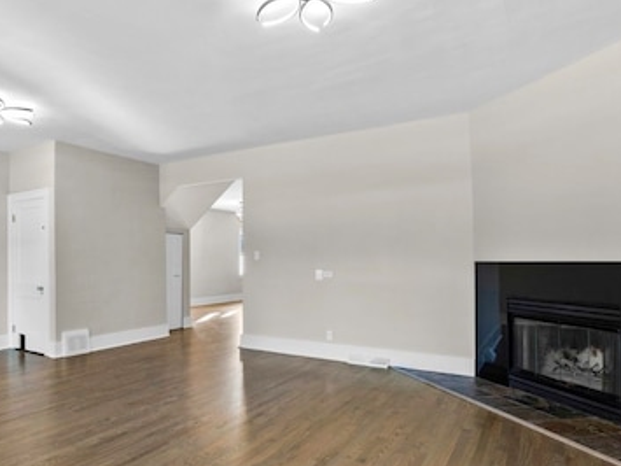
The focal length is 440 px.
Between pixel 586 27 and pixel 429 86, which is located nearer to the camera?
pixel 586 27

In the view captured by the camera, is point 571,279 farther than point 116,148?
No

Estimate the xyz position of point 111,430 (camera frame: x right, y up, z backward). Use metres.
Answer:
(-1.50, -1.48, -3.01)

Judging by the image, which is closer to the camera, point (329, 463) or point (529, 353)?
point (329, 463)

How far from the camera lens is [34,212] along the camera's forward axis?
17.6 feet

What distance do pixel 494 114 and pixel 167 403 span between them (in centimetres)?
420

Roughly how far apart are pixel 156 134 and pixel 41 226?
6.60ft

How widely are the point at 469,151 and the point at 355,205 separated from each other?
4.38 feet

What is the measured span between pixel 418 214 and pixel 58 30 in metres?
4.04

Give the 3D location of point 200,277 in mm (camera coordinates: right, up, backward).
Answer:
(-2900, -1166, -10996)

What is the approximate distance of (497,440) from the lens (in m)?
3.34

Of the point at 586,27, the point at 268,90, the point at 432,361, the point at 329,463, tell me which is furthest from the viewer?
the point at 432,361

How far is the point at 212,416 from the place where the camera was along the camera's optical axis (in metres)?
3.43

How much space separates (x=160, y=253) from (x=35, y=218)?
1.99 m

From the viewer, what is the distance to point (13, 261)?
18.1 feet

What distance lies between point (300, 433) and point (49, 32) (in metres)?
3.31

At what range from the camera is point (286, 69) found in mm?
3759

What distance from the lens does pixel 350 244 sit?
5687mm

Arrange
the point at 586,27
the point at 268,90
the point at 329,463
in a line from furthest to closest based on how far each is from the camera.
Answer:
1. the point at 268,90
2. the point at 586,27
3. the point at 329,463

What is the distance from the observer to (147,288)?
6.57m

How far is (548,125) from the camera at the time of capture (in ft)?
14.2

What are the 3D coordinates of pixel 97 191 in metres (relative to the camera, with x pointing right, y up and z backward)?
(-3.04, 0.58, -5.82)

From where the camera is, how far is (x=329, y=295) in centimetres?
577
